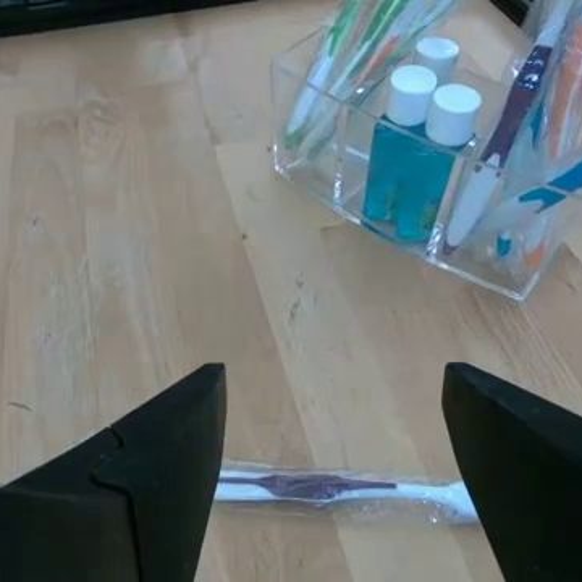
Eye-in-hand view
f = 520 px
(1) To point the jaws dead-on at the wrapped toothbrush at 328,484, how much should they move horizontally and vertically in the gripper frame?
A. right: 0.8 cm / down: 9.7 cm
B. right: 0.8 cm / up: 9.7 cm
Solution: A
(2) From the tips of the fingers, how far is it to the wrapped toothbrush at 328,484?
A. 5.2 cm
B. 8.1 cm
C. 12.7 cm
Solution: C
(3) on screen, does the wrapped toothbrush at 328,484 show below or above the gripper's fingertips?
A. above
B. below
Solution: B
